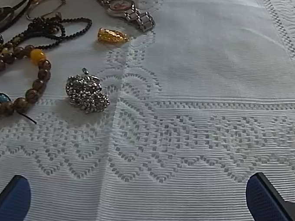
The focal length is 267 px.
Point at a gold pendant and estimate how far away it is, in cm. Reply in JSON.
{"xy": [112, 35], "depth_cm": 23.8}
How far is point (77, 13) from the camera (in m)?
0.28
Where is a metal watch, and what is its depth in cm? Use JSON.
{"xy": [124, 8], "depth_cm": 26.4}
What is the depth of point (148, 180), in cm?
15.7
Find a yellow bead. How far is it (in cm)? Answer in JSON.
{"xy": [37, 55], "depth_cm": 22.1}
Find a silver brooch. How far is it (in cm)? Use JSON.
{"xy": [88, 93], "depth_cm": 19.2}
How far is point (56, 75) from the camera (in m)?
0.22
